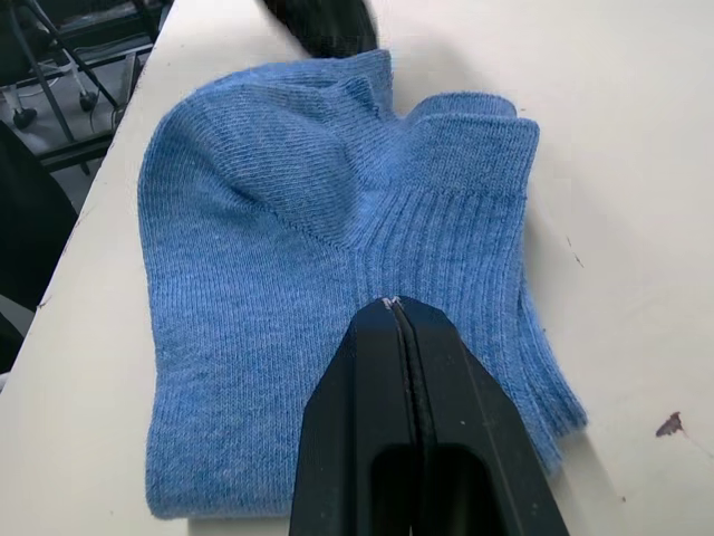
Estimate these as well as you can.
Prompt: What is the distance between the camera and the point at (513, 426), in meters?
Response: 0.062 meters.

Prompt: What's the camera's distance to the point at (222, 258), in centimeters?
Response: 11.3 centimeters.

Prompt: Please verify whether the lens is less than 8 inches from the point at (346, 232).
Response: Yes.

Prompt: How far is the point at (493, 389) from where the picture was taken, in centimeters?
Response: 6.6 centimeters.

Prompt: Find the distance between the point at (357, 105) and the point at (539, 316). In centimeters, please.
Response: 8.6 centimeters.

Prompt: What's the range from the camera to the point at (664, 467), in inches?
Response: 3.6 inches.

